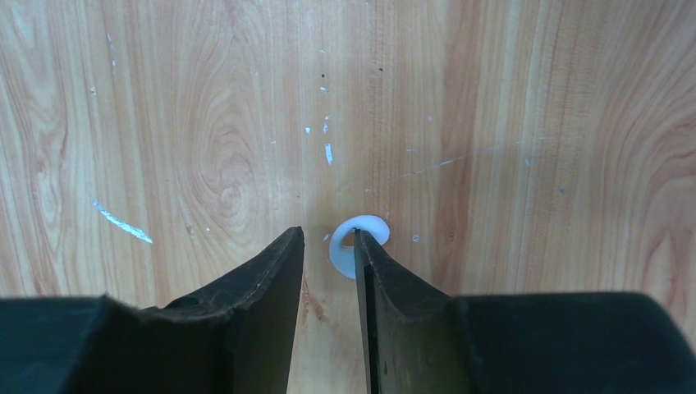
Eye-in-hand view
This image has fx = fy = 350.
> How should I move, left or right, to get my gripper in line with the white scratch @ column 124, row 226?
left
